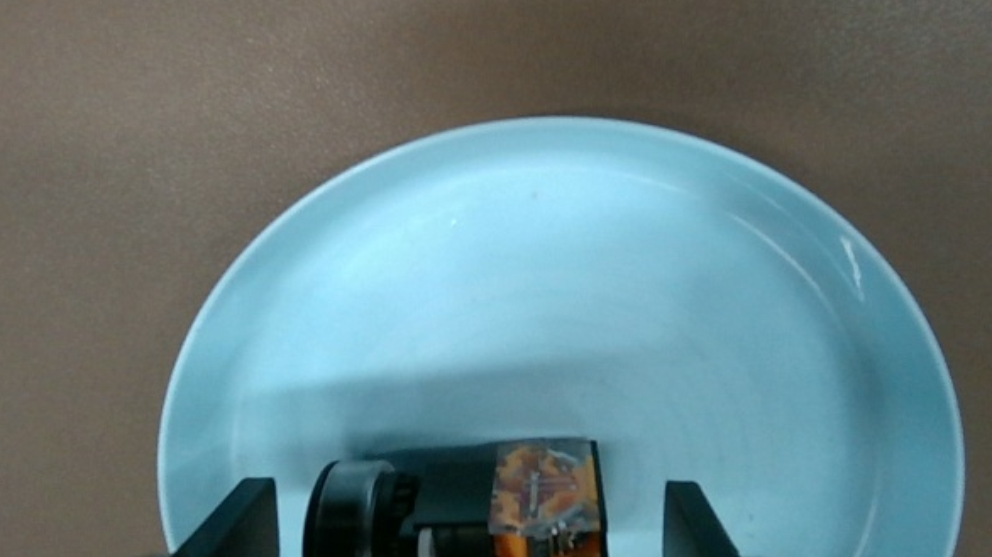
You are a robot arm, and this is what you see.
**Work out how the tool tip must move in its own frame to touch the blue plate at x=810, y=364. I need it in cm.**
Travel 7.9 cm to the right, 4.1 cm up and 1.0 cm back.

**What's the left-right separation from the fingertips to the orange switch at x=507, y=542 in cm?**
Approximately 0.9 cm to the right.

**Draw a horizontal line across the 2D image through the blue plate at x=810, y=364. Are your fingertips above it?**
No.

